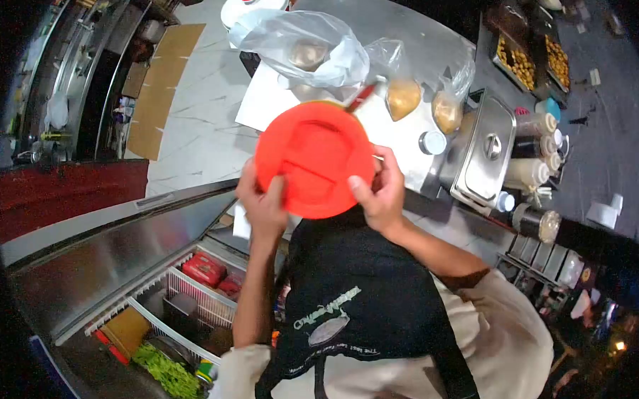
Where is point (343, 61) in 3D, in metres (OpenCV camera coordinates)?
(0.052, -0.322, 0.435)

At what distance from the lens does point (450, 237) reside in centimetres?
154.4

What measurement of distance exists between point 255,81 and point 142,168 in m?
1.577

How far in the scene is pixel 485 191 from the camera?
0.472 meters

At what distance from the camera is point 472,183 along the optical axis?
47.1 cm

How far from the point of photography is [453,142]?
57.0 centimetres

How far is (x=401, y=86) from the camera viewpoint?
1.668 feet

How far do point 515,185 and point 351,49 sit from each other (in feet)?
2.199

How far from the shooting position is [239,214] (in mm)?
388

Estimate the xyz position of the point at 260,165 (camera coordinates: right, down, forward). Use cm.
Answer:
(-8.3, -4.7, 29.5)

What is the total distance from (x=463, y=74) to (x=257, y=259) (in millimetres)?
693

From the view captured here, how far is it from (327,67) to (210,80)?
1.348 meters

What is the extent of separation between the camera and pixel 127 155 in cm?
136.2

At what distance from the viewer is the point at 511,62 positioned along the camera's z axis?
491mm

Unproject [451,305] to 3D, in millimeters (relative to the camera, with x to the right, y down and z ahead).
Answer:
(135, 113, 177)

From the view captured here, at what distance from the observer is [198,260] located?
1113mm

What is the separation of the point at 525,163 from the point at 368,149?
54.4 cm
